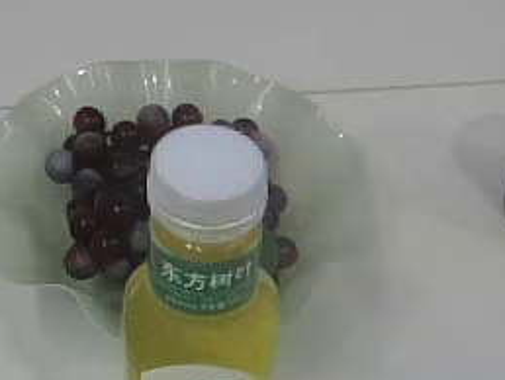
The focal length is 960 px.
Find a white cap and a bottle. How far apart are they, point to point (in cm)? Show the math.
White cap: at (208, 171), depth ~ 32.0 cm
Bottle: at (200, 302), depth ~ 34.9 cm
Offset in the image plane ~ 4.3 cm
Depth offset = 34.9 - 32.0 = 2.9 cm
Distance = sqrt(offset in the image plane**2 + depth offset**2) = sqrt(4.3**2 + 2.9**2) = 5.2 cm
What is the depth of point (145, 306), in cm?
36.1
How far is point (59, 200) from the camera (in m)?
0.54
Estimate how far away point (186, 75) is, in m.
0.60
